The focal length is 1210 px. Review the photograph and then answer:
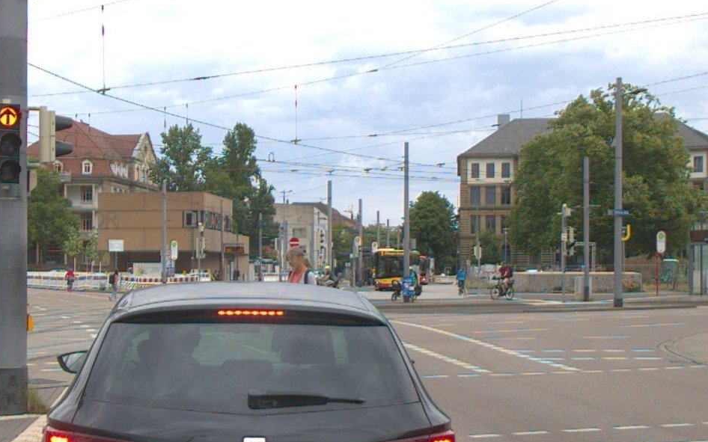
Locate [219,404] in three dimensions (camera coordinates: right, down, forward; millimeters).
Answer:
(-477, 622, 4264)

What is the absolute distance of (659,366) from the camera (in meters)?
22.3

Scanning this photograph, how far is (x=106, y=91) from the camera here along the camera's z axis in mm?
27779

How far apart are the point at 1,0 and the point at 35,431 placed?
4.46 metres

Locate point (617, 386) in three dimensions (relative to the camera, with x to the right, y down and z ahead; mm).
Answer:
(3896, 2342, 18249)

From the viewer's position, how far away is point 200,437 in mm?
4098

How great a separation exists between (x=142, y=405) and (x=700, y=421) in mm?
10680

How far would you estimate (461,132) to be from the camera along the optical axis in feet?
121

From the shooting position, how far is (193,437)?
4176 millimetres

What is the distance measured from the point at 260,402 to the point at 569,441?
25.9 ft

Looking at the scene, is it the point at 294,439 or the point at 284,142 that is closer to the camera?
the point at 294,439

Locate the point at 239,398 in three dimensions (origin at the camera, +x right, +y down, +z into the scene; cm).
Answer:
(-40, 60, 423)

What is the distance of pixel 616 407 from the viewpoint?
49.5ft

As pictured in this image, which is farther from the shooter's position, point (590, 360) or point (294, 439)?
point (590, 360)

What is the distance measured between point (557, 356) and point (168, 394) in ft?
67.7

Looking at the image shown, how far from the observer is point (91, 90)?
27210 mm

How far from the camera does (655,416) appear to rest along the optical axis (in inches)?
556

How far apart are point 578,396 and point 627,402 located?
0.81 metres

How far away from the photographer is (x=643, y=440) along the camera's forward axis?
12.0 meters

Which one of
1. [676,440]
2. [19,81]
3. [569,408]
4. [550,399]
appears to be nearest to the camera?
[676,440]

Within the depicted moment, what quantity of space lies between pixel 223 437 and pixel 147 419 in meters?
0.27

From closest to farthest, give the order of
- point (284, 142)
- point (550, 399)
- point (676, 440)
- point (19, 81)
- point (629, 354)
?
point (676, 440), point (19, 81), point (550, 399), point (629, 354), point (284, 142)

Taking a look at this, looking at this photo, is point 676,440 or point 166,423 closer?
point 166,423
